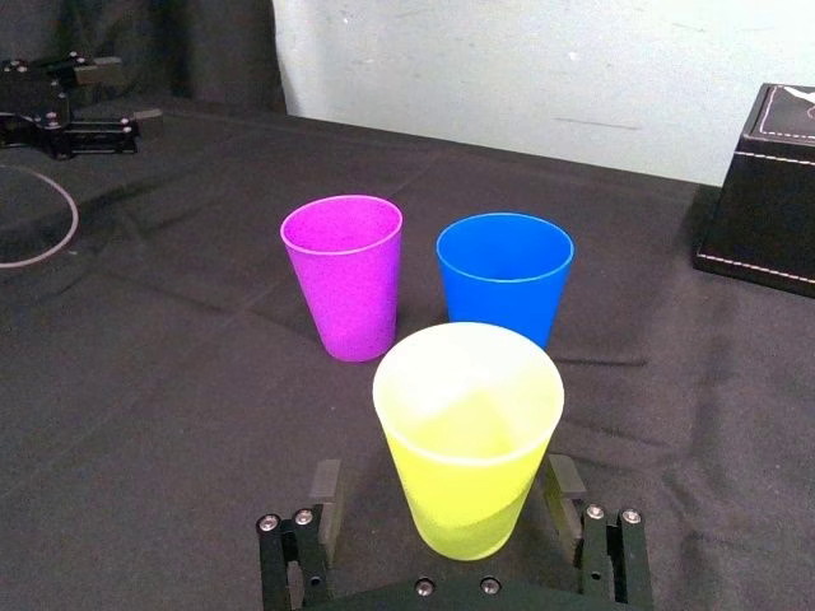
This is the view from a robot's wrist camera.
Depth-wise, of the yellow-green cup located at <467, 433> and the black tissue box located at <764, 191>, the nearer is the yellow-green cup.
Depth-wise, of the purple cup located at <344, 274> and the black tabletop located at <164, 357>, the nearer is the purple cup.
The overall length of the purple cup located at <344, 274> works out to 0.095 m.
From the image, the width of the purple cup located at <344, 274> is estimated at 0.054 m.
